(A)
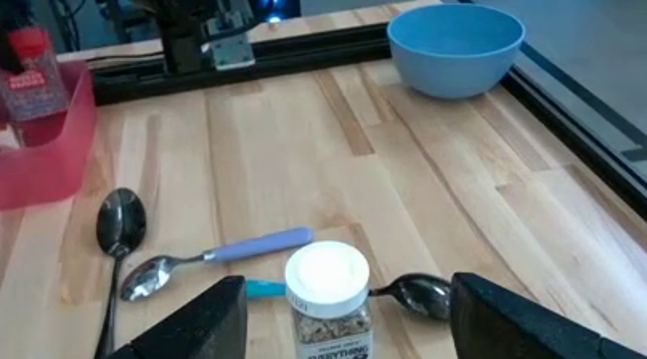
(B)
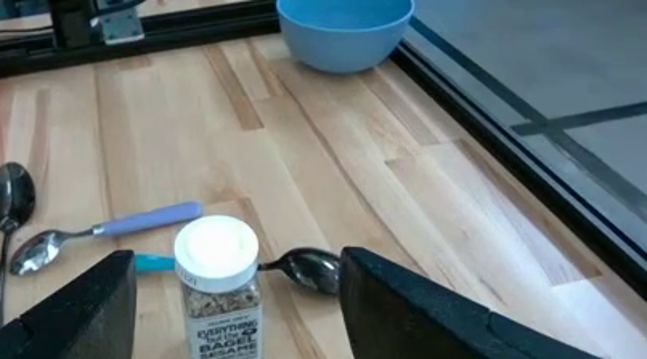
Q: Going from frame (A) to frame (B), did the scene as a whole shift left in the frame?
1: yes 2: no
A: 1: yes
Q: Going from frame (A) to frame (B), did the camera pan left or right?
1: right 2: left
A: 1: right
